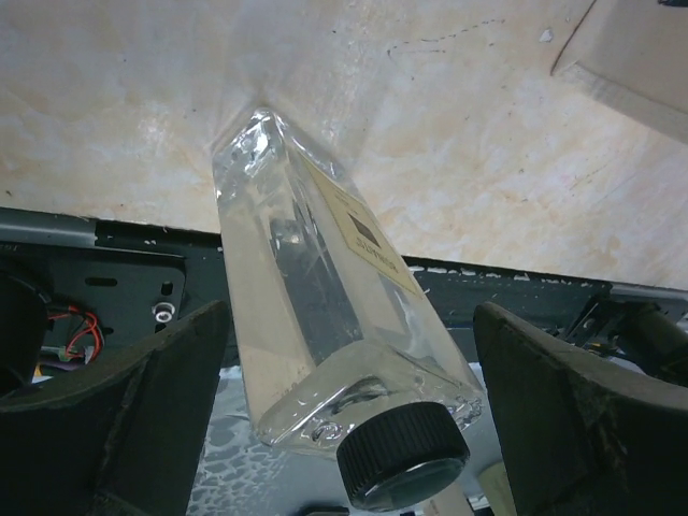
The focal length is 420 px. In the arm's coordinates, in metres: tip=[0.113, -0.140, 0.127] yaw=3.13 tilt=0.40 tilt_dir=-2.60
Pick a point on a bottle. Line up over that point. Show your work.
Bottle: at (306, 280)
Spot straight below the gripper: (352, 312)
Offset right in the image ~ -0.015 m
Offset up in the image ~ 0.021 m
Image right, in the arm's axes = (cos(yaw), sin(yaw)) = (cos(3.13), sin(3.13)) = (-1.000, 0.012)
Image up, in the arm's axes = (-sin(yaw), cos(yaw)) = (-0.012, -1.000)
Move = offset right * image right + offset up * image up = -0.015 * (-1.000, 0.012) + 0.021 * (-0.012, -1.000) = (0.015, -0.021) m
New position = tip + move = (0.113, -0.140) + (0.015, -0.021) = (0.128, -0.161) m
Length of the move = sqrt(0.015**2 + (-0.021)**2) = 0.026 m
Lined up to begin with (within 0.02 m)? 0.026 >= 0.02, so no
